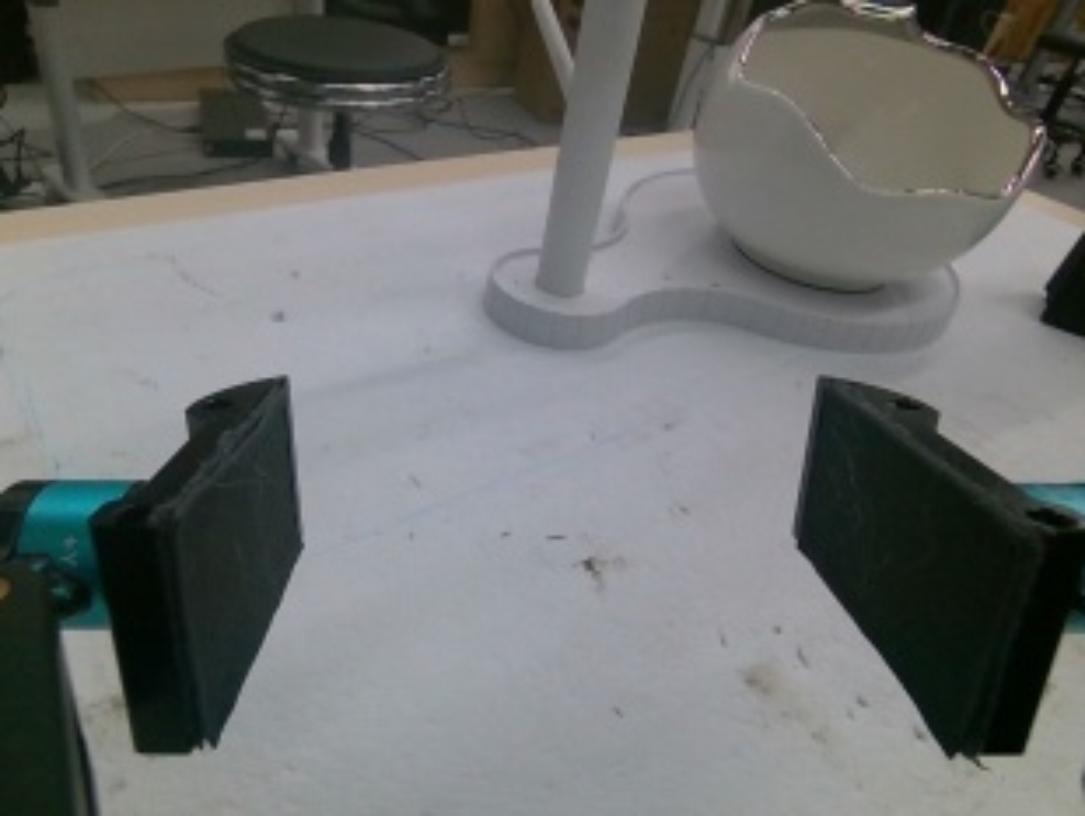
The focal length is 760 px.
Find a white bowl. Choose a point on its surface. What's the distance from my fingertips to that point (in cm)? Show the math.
Where the fingertips would meet: pixel (548, 471), depth ≈ 11.4 cm
White bowl: pixel (866, 145), depth ≈ 36.6 cm
Forward = object depth - fingertip depth = 36.6 - 11.4 = 25.2 cm
Right of the fingertips ≈ 17.6 cm
Down from the fingertips ≈ -14.1 cm
Straight-line distance = √(forward² + right² + down²) = √(25.2² + 17.6² + (-14.1)²) = 33.8 cm
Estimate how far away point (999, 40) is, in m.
3.53
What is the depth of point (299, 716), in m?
0.17
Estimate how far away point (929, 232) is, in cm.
29.4
